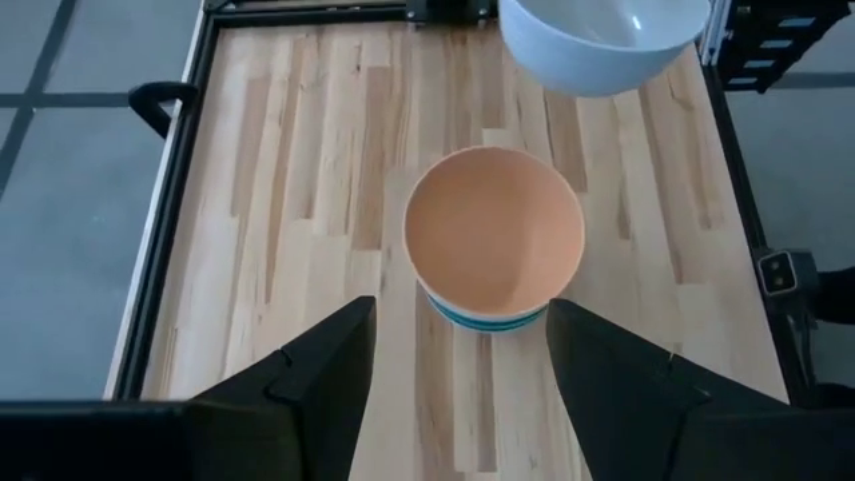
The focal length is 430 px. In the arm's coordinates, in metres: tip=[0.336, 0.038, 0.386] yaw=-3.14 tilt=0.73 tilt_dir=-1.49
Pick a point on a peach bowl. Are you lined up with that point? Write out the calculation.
Peach bowl: pixel (494, 233)
Going straight down, the gripper lands at: (465, 395)
Gap right in the image: about 0.029 m
Gap up in the image: about 0.132 m
Image right, in the arm's axes = (cos(yaw), sin(yaw)) = (cos(-3.14), sin(-3.14)) = (-1.000, -0.002)
Image up, in the arm's axes = (-sin(yaw), cos(yaw)) = (0.002, -1.000)
Move = gap right * image right + gap up * image up = 0.029 * (-1.000, -0.002) + 0.132 * (0.002, -1.000) = (-0.029, -0.132) m
New position = tip + move = (0.336, 0.038) + (-0.029, -0.132) = (0.307, -0.094) m
Length of the move = sqrt((-0.029)^2 + (-0.132)^2) = 0.135 m
Lined up (within 0.02 m)? 0.135 >= 0.02, so no
